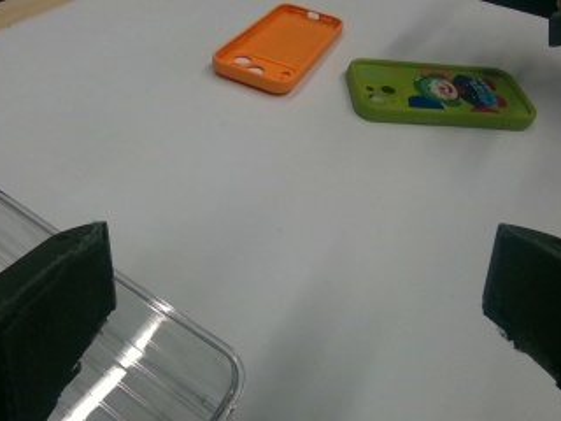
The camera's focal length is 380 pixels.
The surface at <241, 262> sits 8.4in from the camera.
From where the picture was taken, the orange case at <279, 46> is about 14.4in away.
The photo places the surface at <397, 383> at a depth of 7.2in.
